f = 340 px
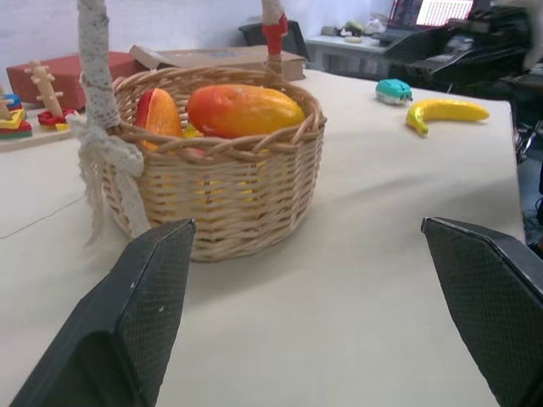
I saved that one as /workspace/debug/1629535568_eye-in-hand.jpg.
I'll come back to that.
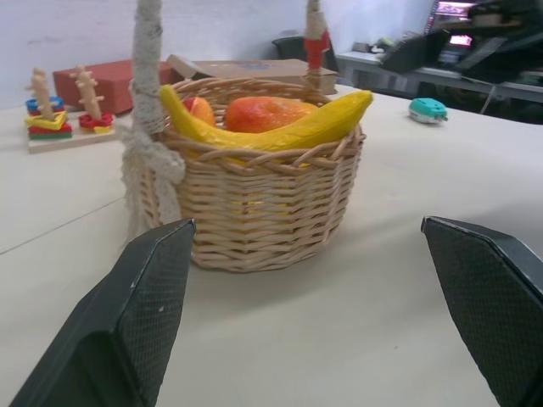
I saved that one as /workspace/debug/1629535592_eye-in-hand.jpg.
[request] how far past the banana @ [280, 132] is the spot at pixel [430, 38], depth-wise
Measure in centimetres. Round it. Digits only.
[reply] 4
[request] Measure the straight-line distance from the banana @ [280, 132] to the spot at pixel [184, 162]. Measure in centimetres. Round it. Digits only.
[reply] 7
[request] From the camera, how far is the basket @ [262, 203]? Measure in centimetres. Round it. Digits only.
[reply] 22
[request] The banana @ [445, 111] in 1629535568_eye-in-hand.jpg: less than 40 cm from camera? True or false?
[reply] false
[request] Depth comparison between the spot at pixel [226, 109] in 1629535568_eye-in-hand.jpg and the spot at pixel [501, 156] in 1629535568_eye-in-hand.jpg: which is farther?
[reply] spot at pixel [501, 156] in 1629535568_eye-in-hand.jpg
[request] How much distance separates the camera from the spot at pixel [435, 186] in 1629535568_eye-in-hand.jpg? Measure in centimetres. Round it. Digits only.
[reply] 37
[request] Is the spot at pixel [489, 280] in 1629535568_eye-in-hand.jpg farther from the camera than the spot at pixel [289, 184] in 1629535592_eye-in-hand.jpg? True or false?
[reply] false
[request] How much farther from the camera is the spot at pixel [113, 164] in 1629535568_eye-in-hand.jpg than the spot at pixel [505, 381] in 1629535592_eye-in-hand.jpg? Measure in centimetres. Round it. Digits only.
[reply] 14
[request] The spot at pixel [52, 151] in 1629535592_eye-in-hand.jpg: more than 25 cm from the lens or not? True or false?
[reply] true
